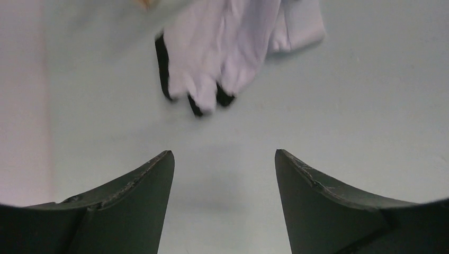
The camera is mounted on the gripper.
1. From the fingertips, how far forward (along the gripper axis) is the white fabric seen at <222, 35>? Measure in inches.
6.6 in
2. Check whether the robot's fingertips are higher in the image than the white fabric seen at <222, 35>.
no
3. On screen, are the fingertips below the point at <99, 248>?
no
